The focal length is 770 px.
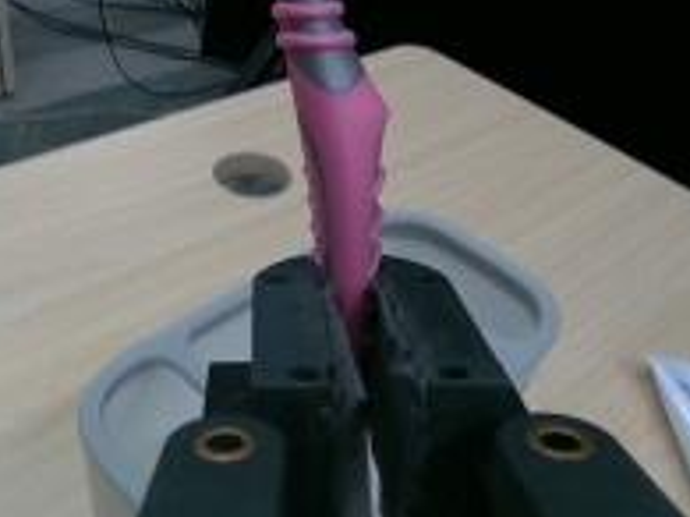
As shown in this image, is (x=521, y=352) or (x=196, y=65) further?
(x=196, y=65)

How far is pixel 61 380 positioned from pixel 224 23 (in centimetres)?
140.8

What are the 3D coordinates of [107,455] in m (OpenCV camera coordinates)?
(-0.059, 0.049, 0.187)

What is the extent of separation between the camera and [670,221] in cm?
51.7

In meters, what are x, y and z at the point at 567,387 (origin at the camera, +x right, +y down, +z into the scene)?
(0.110, 0.064, 0.390)

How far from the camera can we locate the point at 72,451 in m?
0.311

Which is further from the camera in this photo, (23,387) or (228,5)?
(228,5)

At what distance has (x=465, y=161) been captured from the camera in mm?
539

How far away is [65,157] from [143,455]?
31.1cm

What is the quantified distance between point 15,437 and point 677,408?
29.7 cm

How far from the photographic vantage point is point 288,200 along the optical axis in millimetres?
475

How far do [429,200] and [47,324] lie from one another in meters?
0.248

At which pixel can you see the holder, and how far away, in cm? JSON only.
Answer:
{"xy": [143, 380], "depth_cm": 21.0}

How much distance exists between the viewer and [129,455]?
0.204 metres

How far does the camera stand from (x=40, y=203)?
1.417 feet

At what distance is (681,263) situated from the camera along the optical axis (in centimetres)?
48.5

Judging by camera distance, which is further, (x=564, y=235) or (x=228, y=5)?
(x=228, y=5)

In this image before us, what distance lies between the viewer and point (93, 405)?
0.195 m
